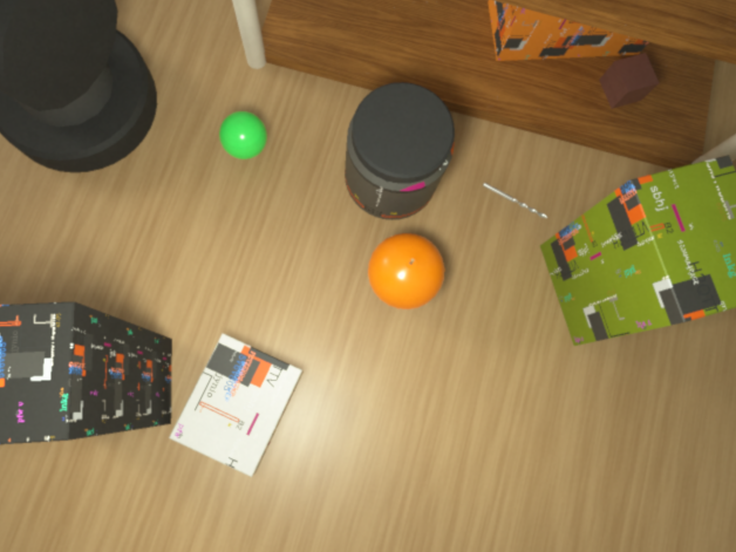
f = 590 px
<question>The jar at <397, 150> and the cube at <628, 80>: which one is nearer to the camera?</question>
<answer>The jar is closest.</answer>
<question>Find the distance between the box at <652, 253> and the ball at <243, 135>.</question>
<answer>Looks like 31.7 cm.</answer>
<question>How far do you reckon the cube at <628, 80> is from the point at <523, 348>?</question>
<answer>I get 24.8 cm.</answer>
